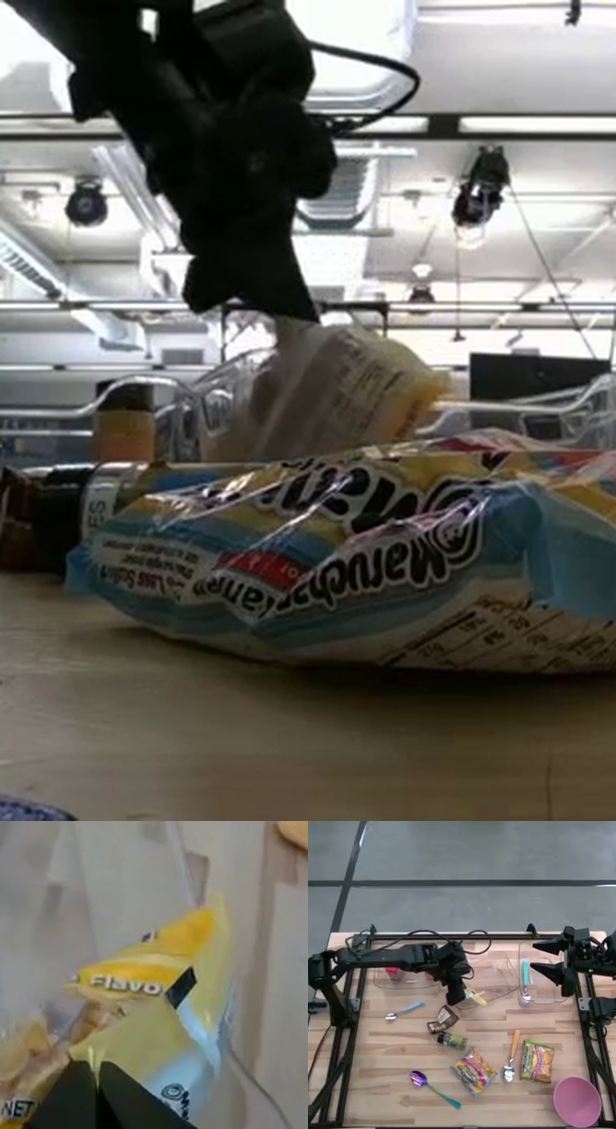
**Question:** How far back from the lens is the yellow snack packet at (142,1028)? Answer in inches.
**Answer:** 4.8

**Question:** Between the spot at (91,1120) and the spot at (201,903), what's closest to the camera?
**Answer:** spot at (91,1120)

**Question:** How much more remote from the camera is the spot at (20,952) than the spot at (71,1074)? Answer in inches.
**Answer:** 5.8

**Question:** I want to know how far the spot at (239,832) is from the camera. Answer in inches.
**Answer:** 12.3

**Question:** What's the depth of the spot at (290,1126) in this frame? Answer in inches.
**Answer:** 11.0

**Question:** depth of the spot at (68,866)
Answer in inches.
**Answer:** 10.4

